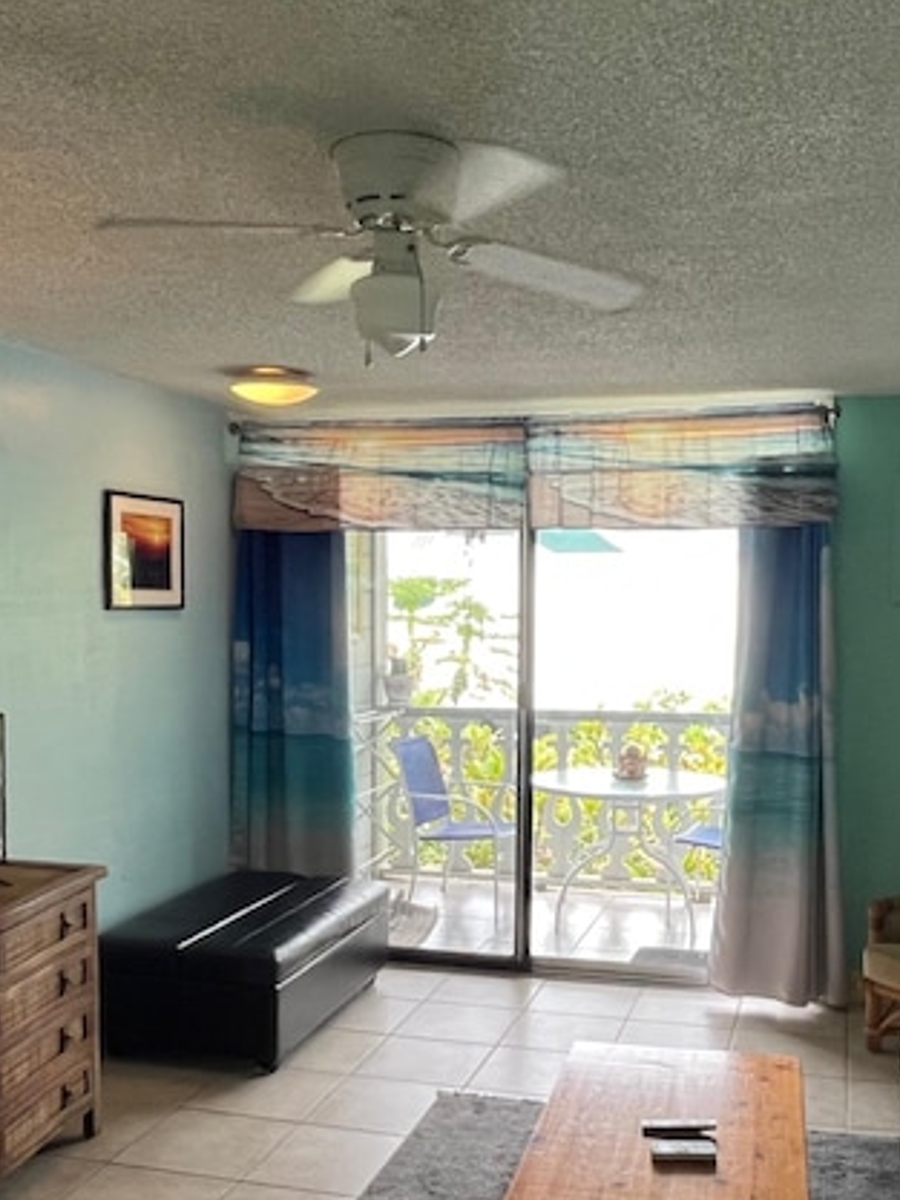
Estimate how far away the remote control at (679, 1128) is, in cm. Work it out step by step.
Opposite edges: (641, 1128), (717, 1128)
Actual size across the line of sight ≈ 17.3 cm
Size in pixels = 717 - 641 = 76 px
Focal length ≈ 1230 px
Depth = focal length · actual size / size in pixels = 1230 · 17.3 / 76 = 280.0 cm
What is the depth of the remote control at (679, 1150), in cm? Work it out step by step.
Opposite edges: (649, 1152), (717, 1153)
Actual size across the line of sight ≈ 14.8 cm
Size in pixels = √((717 - 649)² + (1153 - 1152)²) = 68 px
Depth = focal length · actual size / size in pixels = 1230 · 14.8 / 68 = 267.7 cm
